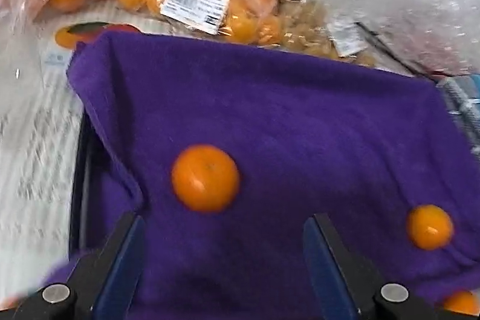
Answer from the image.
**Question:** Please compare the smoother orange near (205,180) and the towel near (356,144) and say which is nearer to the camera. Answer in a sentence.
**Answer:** Of the towel near (356,144) and the smoother orange near (205,180), the one nearer the lens is the smoother orange.

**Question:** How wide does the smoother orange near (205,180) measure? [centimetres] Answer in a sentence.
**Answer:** The width across the smoother orange near (205,180) works out to 4.0 cm.

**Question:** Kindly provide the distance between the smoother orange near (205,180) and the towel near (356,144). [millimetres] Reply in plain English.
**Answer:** Straight-line distance, the smoother orange near (205,180) to the towel near (356,144): 152 mm.

